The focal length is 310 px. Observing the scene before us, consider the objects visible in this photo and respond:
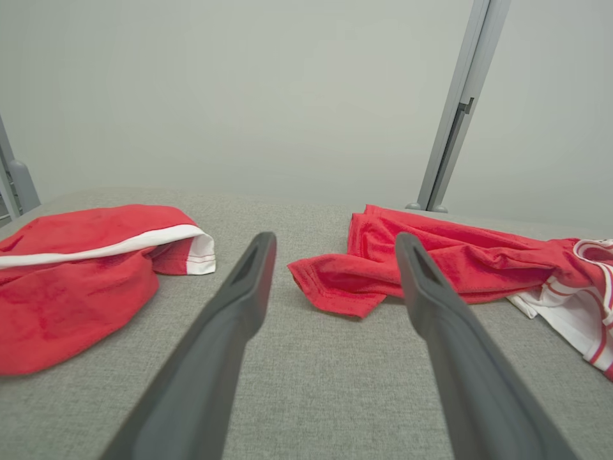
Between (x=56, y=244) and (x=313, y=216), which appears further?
(x=313, y=216)

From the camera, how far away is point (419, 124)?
0.652 metres

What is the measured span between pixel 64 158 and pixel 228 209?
60.2 centimetres

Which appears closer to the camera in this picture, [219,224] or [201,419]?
[201,419]

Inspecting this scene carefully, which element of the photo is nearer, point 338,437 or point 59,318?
point 338,437

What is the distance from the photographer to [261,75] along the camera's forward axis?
2.088 feet

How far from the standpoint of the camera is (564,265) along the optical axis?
0.243m

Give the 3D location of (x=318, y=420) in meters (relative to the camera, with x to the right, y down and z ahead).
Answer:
(0.007, 0.118, 0.196)

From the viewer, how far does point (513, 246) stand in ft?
0.964

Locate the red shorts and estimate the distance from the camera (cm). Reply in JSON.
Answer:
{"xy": [52, 287], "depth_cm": 22.8}

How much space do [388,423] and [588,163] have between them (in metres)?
0.812

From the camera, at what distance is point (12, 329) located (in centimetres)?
21.9

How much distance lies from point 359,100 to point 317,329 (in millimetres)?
532

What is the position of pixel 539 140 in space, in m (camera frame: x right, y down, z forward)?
(0.524, -0.201, 0.641)

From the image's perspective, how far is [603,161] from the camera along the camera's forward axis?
2.118 feet

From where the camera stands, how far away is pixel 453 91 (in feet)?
2.010

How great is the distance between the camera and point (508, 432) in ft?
0.158

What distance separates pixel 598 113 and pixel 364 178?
20.95 inches
